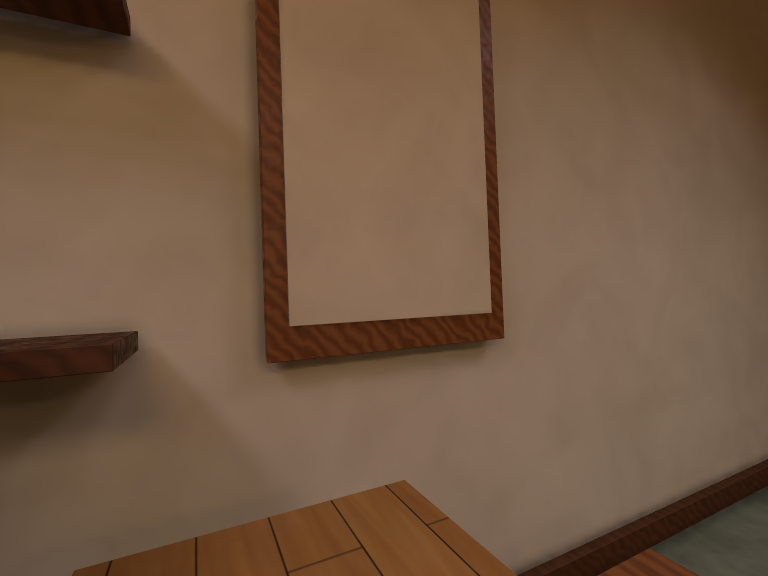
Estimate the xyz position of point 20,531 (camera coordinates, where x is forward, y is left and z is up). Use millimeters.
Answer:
(728, 682, -457)

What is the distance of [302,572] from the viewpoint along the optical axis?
1.553 feet

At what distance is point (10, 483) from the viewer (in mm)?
724

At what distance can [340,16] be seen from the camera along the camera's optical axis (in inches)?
38.41

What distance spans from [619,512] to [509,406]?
714 mm

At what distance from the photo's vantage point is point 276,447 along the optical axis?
0.935 meters

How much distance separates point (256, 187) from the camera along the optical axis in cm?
93.5

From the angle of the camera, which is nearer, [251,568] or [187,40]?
[251,568]

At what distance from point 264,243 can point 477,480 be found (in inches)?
37.10

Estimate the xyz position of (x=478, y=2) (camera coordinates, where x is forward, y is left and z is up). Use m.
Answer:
(1.174, -0.286, 0.863)

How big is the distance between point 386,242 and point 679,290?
4.822ft

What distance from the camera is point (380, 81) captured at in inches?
40.11

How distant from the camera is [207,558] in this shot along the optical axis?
0.506 m

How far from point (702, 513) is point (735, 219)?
54.72 inches

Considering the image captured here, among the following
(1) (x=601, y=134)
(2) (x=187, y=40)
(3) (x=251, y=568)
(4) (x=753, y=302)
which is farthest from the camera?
(4) (x=753, y=302)

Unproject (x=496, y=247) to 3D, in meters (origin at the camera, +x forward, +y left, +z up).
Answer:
(1.179, -0.342, 0.123)

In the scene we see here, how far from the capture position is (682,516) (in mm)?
1570

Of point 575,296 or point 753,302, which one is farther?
point 753,302

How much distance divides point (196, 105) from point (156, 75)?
9.4 cm

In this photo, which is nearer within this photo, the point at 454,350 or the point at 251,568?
the point at 251,568

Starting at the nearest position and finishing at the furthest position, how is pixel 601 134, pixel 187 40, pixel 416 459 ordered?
pixel 187 40
pixel 416 459
pixel 601 134

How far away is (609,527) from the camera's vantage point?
4.757 ft

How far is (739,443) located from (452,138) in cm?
207.9
